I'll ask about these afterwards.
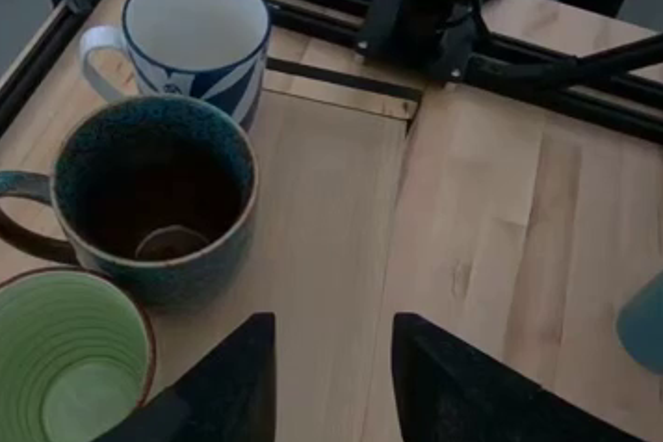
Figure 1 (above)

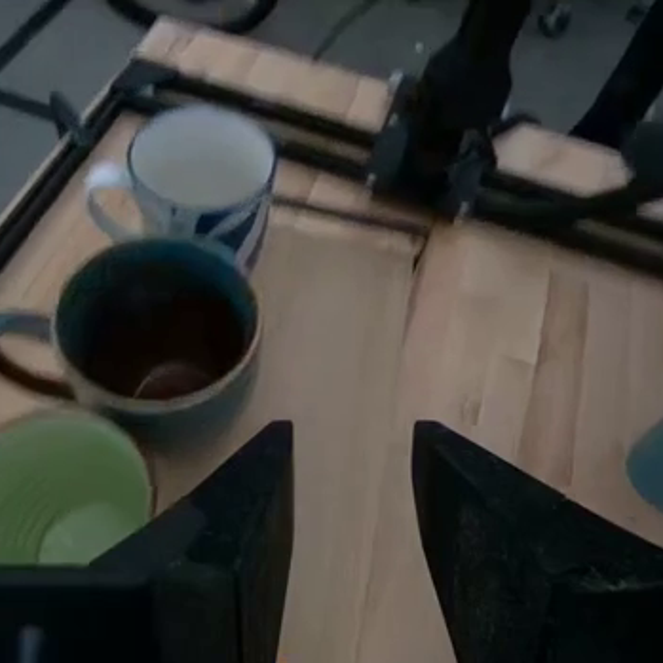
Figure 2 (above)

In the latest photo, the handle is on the left.
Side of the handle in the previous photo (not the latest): left.
